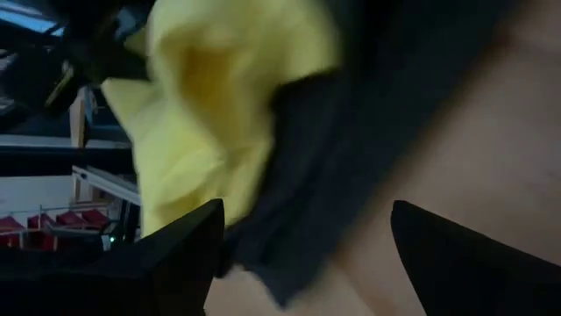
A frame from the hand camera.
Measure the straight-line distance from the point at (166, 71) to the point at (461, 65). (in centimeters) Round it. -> 15 cm
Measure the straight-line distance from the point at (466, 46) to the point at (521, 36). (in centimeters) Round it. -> 2 cm
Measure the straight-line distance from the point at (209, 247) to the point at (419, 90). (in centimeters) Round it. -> 11 cm
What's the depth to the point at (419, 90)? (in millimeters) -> 134 mm
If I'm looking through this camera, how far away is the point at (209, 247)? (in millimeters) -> 87 mm
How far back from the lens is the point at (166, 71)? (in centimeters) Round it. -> 17 cm
